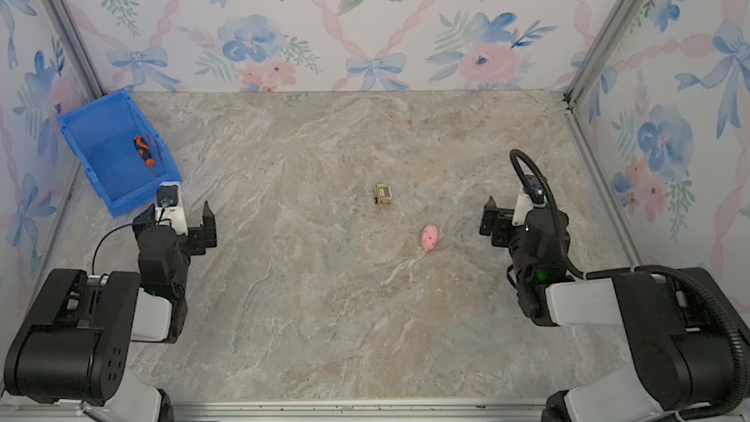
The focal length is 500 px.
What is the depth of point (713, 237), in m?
0.83
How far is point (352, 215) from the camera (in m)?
1.02
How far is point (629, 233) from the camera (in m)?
1.04
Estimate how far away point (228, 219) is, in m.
1.01
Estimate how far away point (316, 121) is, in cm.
117.8
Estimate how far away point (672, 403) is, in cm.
45.5
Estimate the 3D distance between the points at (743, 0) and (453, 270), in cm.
63.6
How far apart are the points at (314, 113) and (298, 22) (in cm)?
22.0
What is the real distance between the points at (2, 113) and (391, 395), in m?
0.82
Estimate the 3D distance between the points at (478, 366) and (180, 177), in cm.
67.3
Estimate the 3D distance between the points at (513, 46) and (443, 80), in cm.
17.4
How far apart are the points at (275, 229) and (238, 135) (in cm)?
26.6
